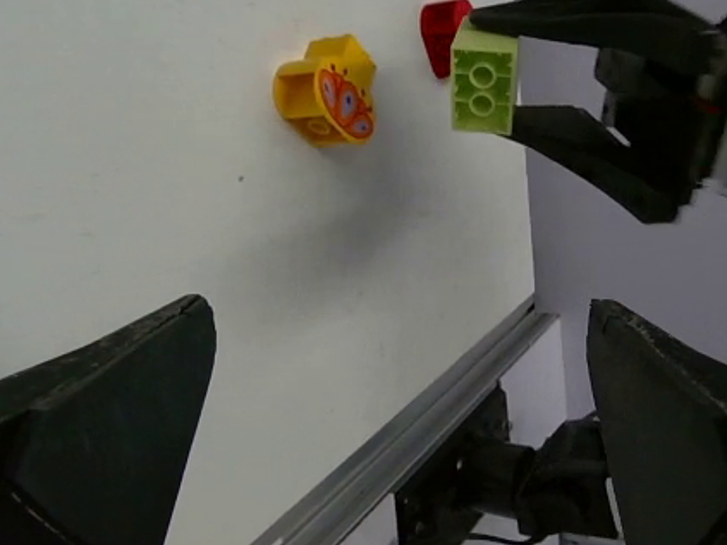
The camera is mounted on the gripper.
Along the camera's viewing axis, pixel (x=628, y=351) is twelve centimetres out.
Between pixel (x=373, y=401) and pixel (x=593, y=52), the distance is forty-five centimetres.
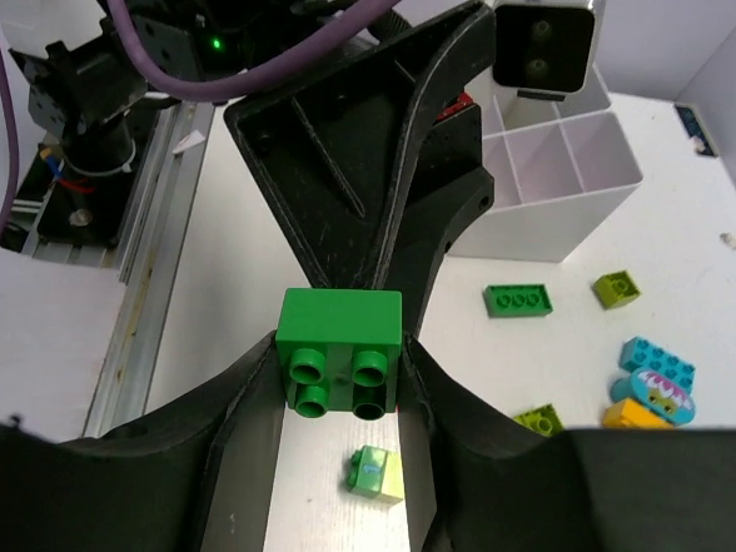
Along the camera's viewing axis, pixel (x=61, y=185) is forty-seven centimetres out.
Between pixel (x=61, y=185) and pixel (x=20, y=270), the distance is nine centimetres.
